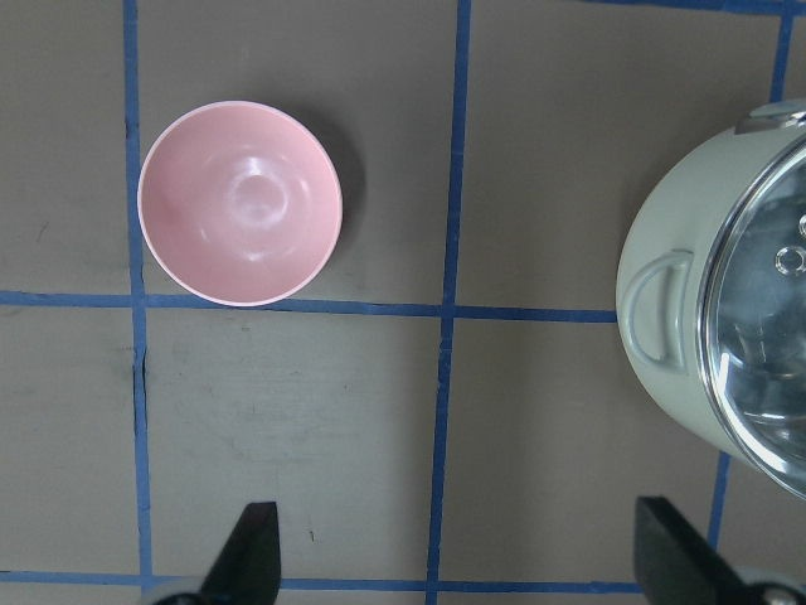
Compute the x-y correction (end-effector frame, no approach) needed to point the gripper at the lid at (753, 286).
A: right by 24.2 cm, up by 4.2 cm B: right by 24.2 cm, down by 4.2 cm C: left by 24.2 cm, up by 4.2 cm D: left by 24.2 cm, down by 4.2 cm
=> A
